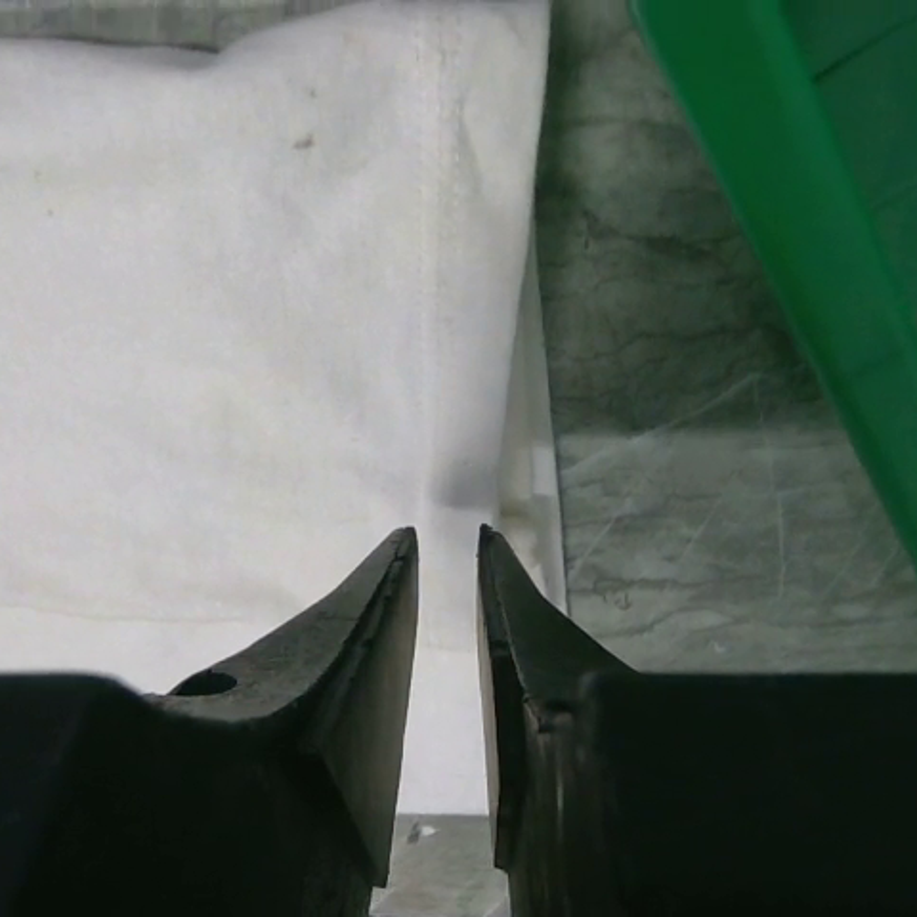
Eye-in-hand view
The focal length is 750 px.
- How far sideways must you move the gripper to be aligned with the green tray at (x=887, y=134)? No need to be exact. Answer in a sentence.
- The off-center distance of the green tray from the gripper centerline is 0.08 m right.
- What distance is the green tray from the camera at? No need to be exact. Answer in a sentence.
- The camera sees the green tray at a depth of 0.13 m.
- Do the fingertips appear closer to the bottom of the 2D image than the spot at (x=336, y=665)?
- No.
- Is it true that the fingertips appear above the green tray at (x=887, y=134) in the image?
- No.
